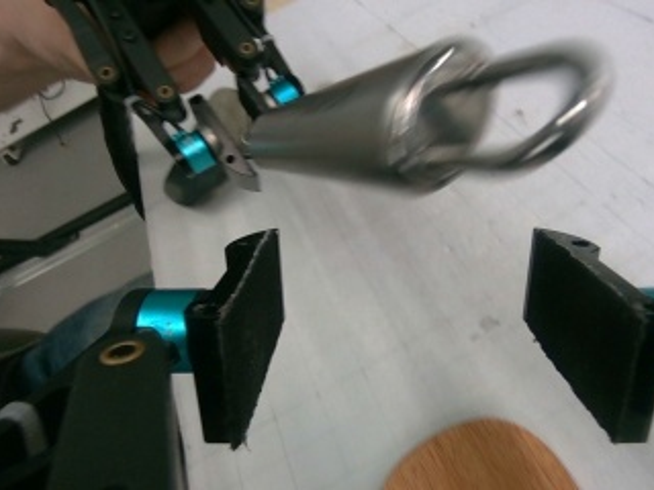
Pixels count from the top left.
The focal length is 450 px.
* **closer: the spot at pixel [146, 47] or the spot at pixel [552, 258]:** the spot at pixel [552, 258]
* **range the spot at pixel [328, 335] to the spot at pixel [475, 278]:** 0.081 meters
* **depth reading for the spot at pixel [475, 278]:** 0.220 meters
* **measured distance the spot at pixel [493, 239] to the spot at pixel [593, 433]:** 0.101 meters
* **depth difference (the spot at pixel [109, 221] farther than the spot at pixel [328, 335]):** 1.265 meters
